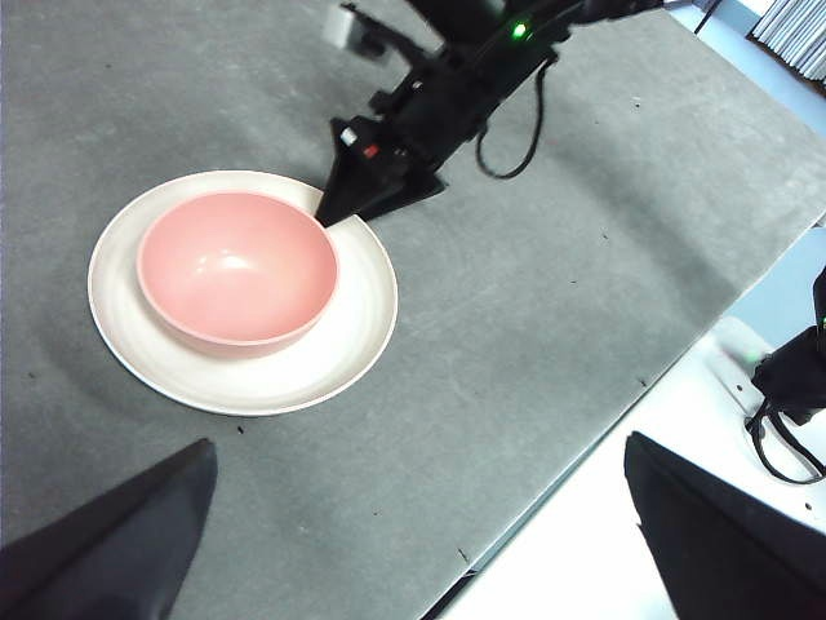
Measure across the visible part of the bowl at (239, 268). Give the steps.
Actual size ≈ 12.4 cm
Edge pixels: (138, 274), (337, 274)
Apparent size = 337 - 138 = 199 px
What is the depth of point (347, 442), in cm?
38.6
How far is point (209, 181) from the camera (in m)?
0.452
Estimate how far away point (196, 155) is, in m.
0.483
